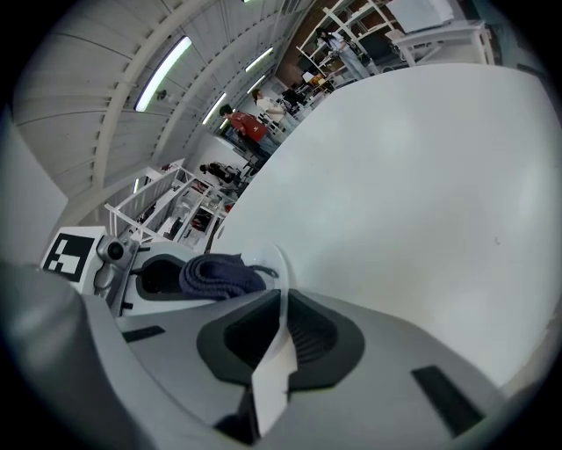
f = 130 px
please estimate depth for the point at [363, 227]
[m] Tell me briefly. Roughly 0.12 m from the viewpoint.
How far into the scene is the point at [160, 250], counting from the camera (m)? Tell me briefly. Roughly 0.12 m from the viewpoint.
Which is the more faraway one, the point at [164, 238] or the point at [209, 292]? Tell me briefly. The point at [164, 238].
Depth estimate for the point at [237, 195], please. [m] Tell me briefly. Roughly 3.34 m from the viewpoint.
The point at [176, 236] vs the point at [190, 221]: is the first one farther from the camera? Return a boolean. False
